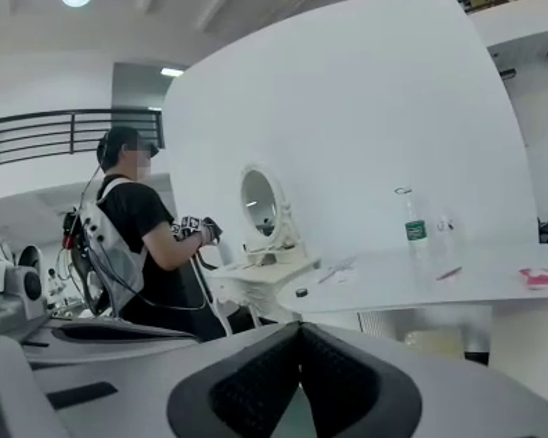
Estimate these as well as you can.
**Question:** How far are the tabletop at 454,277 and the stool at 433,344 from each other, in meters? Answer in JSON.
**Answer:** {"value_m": 0.347}

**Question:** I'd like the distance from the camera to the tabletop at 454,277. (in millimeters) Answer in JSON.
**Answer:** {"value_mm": 484}

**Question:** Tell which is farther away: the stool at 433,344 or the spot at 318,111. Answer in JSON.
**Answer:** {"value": "spot at 318,111"}

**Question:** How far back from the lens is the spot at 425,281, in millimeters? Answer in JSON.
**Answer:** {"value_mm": 538}

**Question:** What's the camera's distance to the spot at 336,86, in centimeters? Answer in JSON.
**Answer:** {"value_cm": 101.4}

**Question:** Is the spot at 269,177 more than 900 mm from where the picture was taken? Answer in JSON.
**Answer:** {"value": true}

